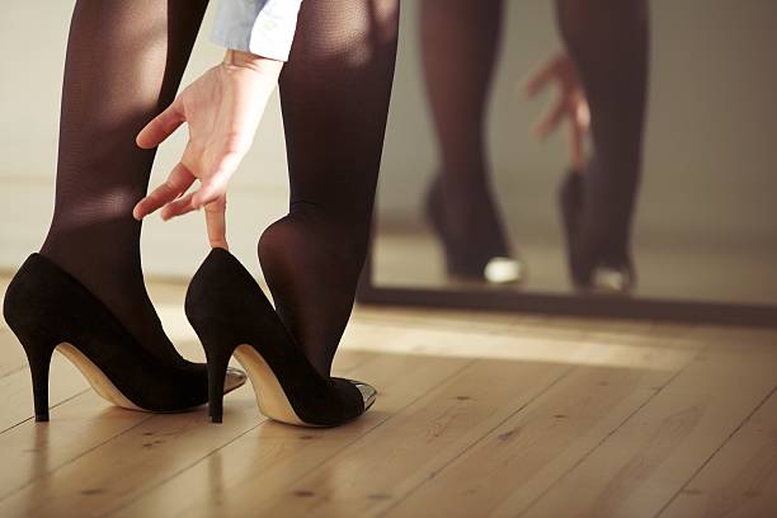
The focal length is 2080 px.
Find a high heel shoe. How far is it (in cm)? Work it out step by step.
Position in the image: (263, 349)
Edges: (192, 278), (337, 423)
Apparent span = √((337 - 192)² + (423 - 278)²) = 205 px
Physical span ≈ 18.5 cm
Distance = focal length × physical span / apparent span = 2080 × 18.5 / 205 = 187.7 cm
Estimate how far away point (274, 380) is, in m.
1.921
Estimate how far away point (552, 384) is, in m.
2.214
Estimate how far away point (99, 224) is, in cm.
196.4
